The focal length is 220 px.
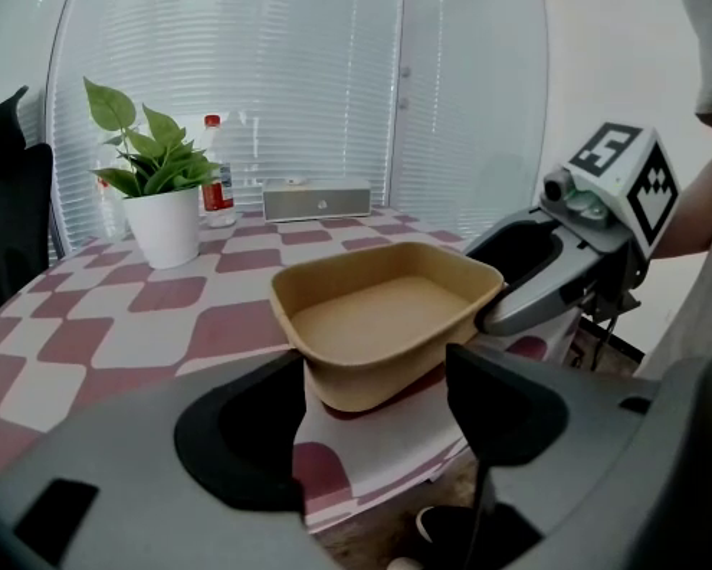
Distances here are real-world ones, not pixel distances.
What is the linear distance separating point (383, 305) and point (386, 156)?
2.082ft

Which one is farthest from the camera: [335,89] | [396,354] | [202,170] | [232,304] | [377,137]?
[377,137]

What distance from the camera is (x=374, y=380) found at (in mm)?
99

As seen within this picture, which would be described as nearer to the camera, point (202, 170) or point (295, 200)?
point (202, 170)

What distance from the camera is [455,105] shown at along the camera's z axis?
2.024ft

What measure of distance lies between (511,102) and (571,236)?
1.197 m

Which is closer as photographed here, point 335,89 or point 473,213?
point 335,89

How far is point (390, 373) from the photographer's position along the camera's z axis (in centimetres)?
10.1

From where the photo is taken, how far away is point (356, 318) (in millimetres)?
179

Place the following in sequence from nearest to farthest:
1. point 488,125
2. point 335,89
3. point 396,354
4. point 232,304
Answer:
1. point 396,354
2. point 232,304
3. point 335,89
4. point 488,125

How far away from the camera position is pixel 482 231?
1013 millimetres

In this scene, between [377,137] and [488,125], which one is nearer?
[377,137]

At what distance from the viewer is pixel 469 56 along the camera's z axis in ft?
1.692

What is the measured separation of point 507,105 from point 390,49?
0.690 meters

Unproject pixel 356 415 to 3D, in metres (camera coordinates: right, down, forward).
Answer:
(-0.001, 0.073, 0.116)

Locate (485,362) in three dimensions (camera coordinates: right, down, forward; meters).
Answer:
(0.044, 0.028, 0.067)

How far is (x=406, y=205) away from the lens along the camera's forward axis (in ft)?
2.485

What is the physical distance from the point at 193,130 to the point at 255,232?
1.224 ft

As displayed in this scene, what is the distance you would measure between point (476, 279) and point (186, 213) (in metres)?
0.336

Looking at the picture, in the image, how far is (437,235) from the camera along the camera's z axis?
40.2 cm

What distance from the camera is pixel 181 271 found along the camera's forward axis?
0.239 m

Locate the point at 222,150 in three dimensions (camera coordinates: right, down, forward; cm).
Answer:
(-27.9, -26.0, 35.7)

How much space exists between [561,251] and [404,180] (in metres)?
0.691
